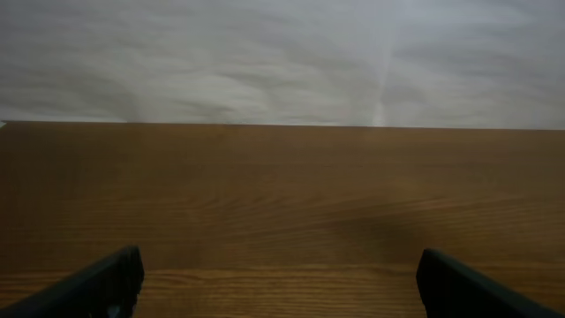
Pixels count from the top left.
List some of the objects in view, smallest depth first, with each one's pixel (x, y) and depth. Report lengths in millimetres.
- white paper sheet: [288, 62], 587 mm
- white paper sheet: [489, 64], 604 mm

